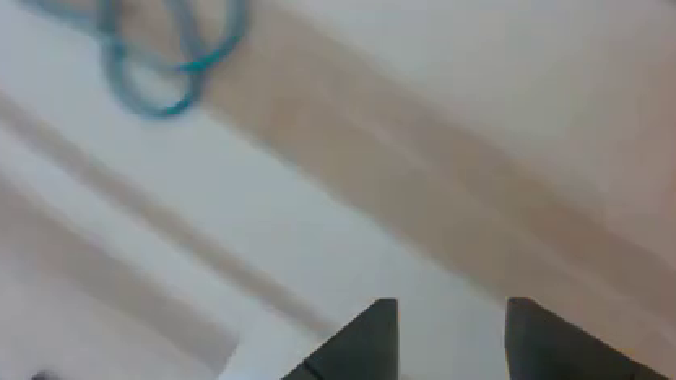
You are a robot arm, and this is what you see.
**Question:** Of the spot at pixel [88, 169] and the spot at pixel [437, 182], which lies nearer to the camera? Answer in a sentence.
**Answer:** Between the spot at pixel [88, 169] and the spot at pixel [437, 182], the one closer to the camera is the spot at pixel [437, 182].

**Question:** Estimate the camera's range to the spot at pixel [288, 358]. Give it in centimeters. Answer in a sentence.
**Answer:** The distance from the camera to the spot at pixel [288, 358] is 17.3 cm.

**Question:** How far off is the spot at pixel [270, 132] from whoever took this picture in centimeters? Answer in a sentence.
**Answer:** The range from the camera to the spot at pixel [270, 132] is 16.1 cm.

**Question:** How far away does the spot at pixel [23, 34] sit from the point where this was shot in centimeters? Answer in a sentence.
**Answer:** The scene depth at the spot at pixel [23, 34] is 18.1 cm.

**Question:** In this picture, how far from the camera is the spot at pixel [52, 51] in centimeters? Answer in a sentence.
**Answer:** The spot at pixel [52, 51] has a depth from the camera of 17.9 cm.

**Question:** I'd like the distance from the camera to the spot at pixel [15, 12]. Give it in centimeters. Answer in a sentence.
**Answer:** The scene depth at the spot at pixel [15, 12] is 18.1 cm.

